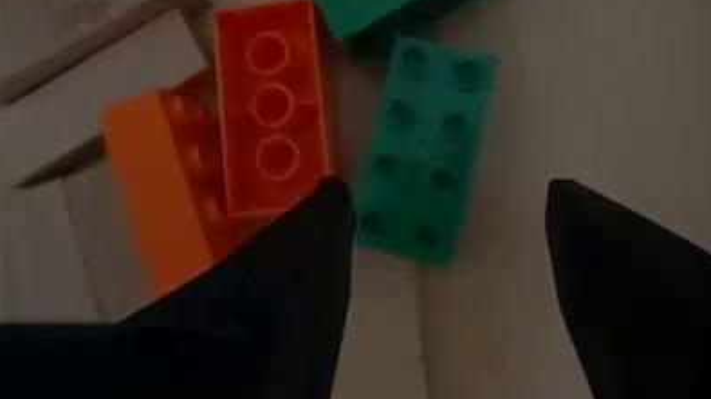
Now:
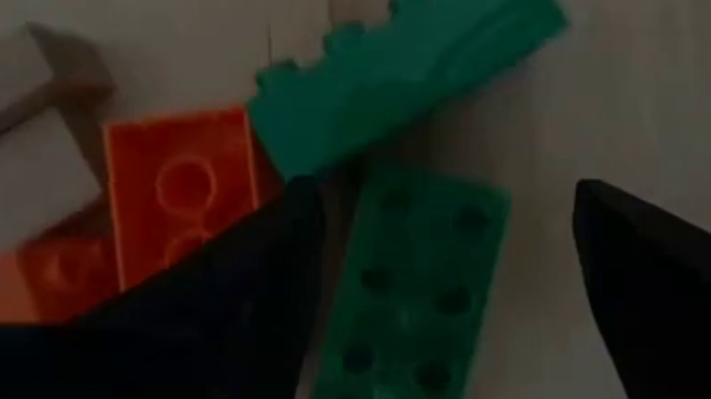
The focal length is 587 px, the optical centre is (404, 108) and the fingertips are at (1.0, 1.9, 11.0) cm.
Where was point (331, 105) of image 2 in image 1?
out of view
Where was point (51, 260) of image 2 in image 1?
[177, 101]
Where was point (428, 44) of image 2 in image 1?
out of view
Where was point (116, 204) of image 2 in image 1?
[220, 67]
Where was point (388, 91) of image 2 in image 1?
out of view
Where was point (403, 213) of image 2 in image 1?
[420, 64]
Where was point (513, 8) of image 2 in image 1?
out of view
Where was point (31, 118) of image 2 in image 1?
[160, 16]
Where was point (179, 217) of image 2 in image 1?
[263, 75]
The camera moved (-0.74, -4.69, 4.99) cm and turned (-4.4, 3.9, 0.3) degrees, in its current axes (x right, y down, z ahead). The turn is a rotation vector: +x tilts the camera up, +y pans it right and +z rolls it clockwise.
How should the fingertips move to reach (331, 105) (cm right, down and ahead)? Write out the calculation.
In image 1: out of view, so can't triangulate
Estimated depth ~ 11.4 cm
Right of the camera = (x - centre x) * depth / focal length = (331 - 404) * 11.4 / 587 = -1.4 cm
Down from the camera = (y - centre y) * depth / focal length = (105 - 108) * 11.4 / 587 = -0.1 cm
Offset = (right, down, depth) - fingertips = (-1.4, -0.1, 11.4) - (1.0, 1.9, 11.0) = (-2.4, -2.0, 0.4) cm
Would closing now pinch that exact spot? maybe
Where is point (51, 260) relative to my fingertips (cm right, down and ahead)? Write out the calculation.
In image 1: (177, 101)
Lens distortion: small
Without the rotation = (177, 101) rotated by (4.4, -3.9, -0.3) degrees = (129, 56)
Parallax in y = 56 - 260 = -204 px
Pixels from centre = 56 - 108 = -52 px
Depth = (focal length * move down - pixels from centre * move ahead) / parallax = (587 * (-4.69) - (-52) * 4.99) / (-204) = (-2753.03 - (-259.48)) / (-204) = -2493.55 / (-204) = 12.2 cm
Right of the camera = (x - centre x) * depth / focal length = (51 - 404) * 12.2 / 587 = -7.3 cm
Down from the camera = (y - centre y) * depth / focal length = (260 - 108) * 12.2 / 587 = 3.2 cm
Offset = (right, down, depth) - fingertips = (-7.3, 3.2, 12.2) - (1.0, 1.9, 11.0) = (-8.3, 1.3, 1.2) cm
Would closing now pinch that exact spot? no
